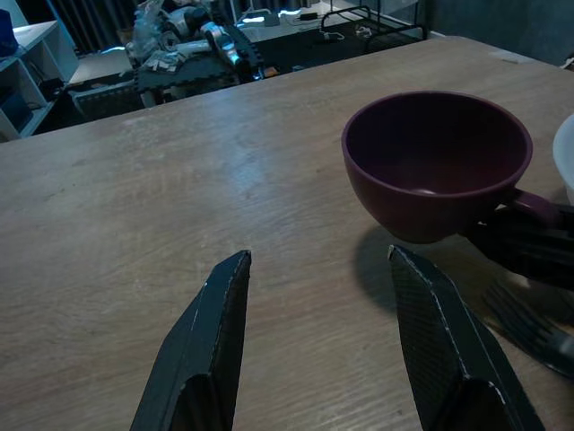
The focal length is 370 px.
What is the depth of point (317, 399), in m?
0.173
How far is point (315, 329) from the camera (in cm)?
20.3
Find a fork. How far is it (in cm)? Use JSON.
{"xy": [526, 323], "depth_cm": 18.4}
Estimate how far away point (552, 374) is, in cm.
17.3
